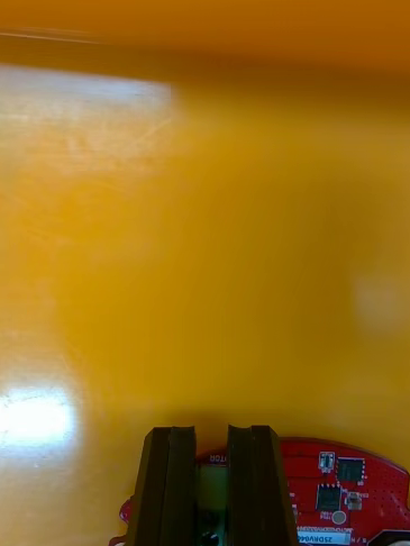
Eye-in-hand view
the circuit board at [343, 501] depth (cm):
11.4
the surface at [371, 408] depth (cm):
11.1
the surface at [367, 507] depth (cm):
11.4
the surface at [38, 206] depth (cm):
9.2
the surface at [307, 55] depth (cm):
8.4
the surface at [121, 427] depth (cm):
11.2
